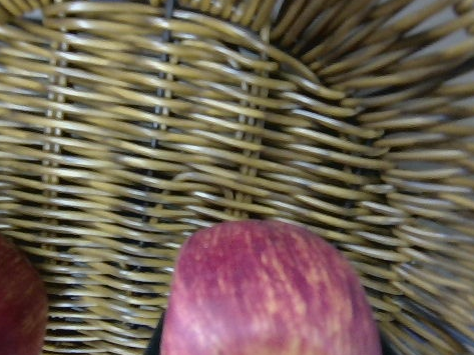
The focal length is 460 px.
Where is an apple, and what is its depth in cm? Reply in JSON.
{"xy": [270, 342], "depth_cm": 10.5}
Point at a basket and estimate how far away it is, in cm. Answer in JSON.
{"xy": [102, 102], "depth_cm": 14.7}
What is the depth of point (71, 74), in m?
0.141
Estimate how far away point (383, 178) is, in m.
0.151
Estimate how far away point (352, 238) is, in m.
0.160
